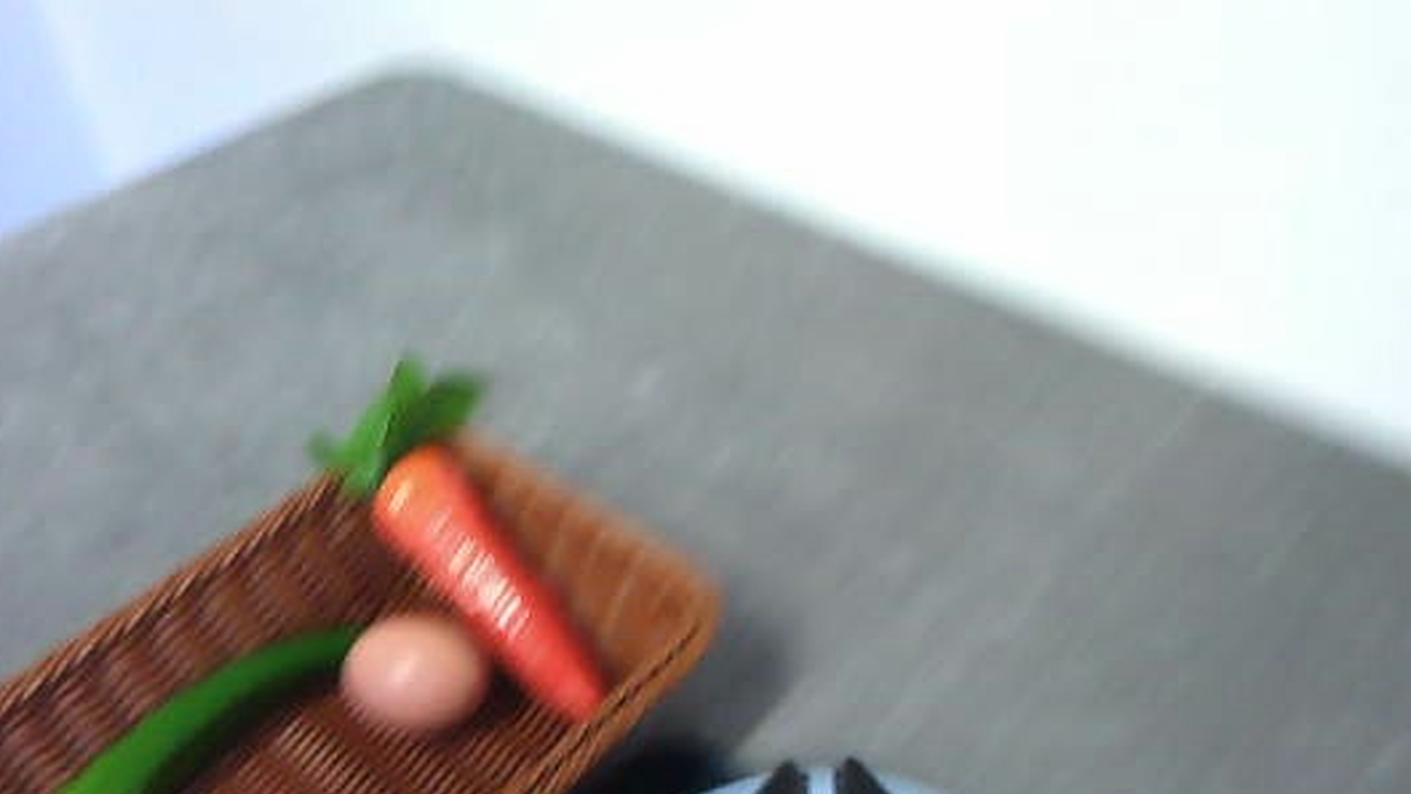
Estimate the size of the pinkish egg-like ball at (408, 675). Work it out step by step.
True span: about 5.8 cm
Edge pixels: (343, 675), (490, 675)
Span in pixels = 490 - 343 = 147 px
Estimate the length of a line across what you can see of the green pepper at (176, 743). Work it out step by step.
True span: about 2.9 cm
Edge pixels: (151, 711), (197, 769)
Span in pixels = sqrt((197 - 151)^2 + (769 - 711)^2) = 74 px
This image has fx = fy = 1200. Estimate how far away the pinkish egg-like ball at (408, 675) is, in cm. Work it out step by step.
Distance = focal length * true span / span in pixels = 1200 * 5.8 / 147 = 47.3 cm
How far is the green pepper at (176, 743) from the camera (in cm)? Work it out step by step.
Distance = focal length * true span / span in pixels = 1200 * 2.9 / 74 = 47.0 cm
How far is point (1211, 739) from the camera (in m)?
0.526
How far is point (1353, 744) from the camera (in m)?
0.526
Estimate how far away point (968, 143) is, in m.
0.727
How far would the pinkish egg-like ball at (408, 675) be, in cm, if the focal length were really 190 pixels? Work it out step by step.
Distance = focal length * true span / span in pixels = 190 * 5.8 / 147 = 7.5 cm
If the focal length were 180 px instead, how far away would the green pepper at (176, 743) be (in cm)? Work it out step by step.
Distance = focal length * true span / span in pixels = 180 * 2.9 / 74 = 7.1 cm
